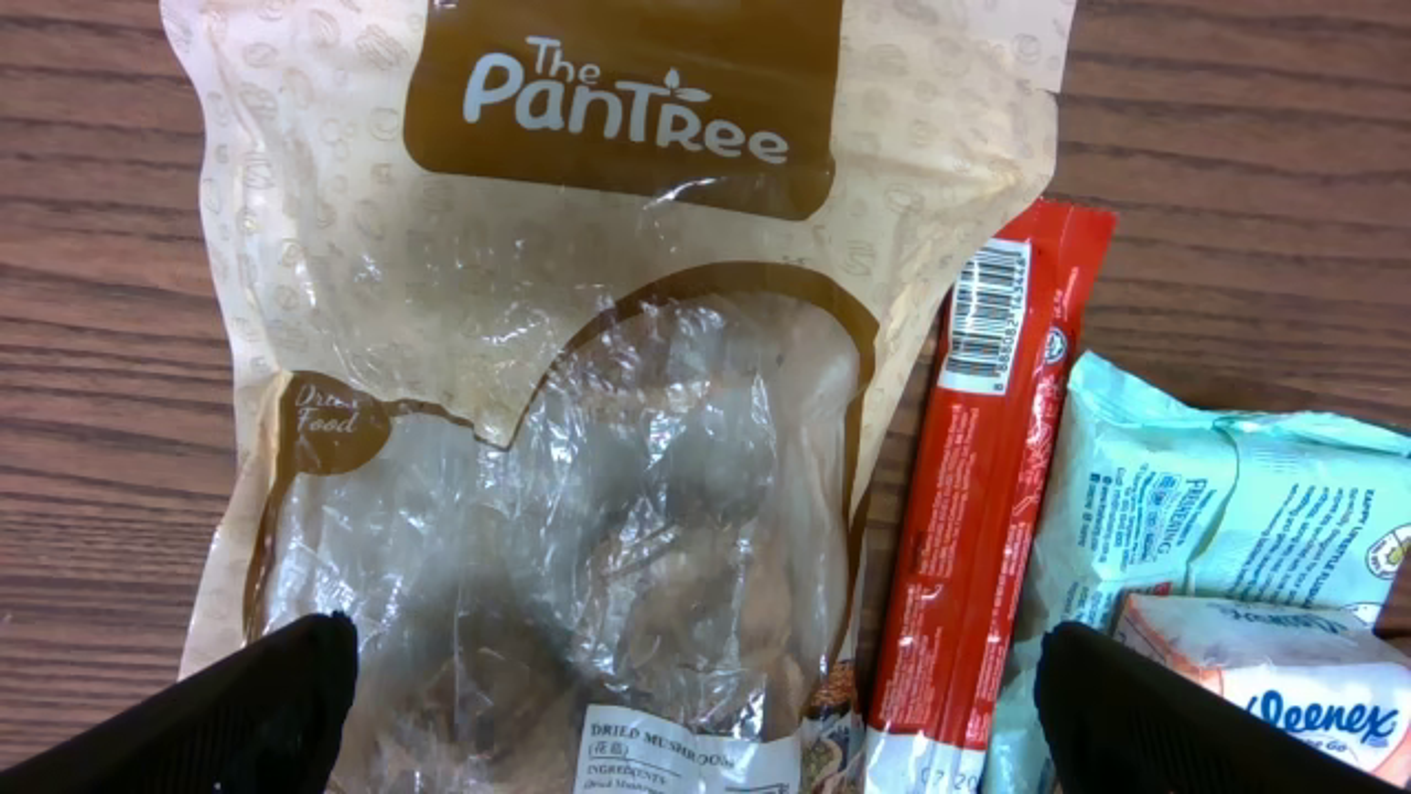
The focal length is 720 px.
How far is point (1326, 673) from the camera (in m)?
0.130
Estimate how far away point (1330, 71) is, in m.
0.152
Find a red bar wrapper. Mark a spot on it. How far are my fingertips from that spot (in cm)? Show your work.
Where the fingertips would meet: at (697, 656), depth ≈ 9.5 cm
Red bar wrapper: at (1021, 290), depth ≈ 14.8 cm
Forward = object depth - fingertip depth = 14.8 - 9.5 = 5.3 cm
Right of the fingertips ≈ 6.7 cm
Down from the fingertips ≈ -5.6 cm
Distance = sqrt(forward^2 + right^2 + down^2) = sqrt(5.3^2 + 6.7^2 + (-5.6)^2) = 10.2 cm
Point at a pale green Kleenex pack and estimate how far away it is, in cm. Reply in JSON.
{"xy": [1207, 503], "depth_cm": 14.3}
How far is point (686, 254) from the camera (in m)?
0.123
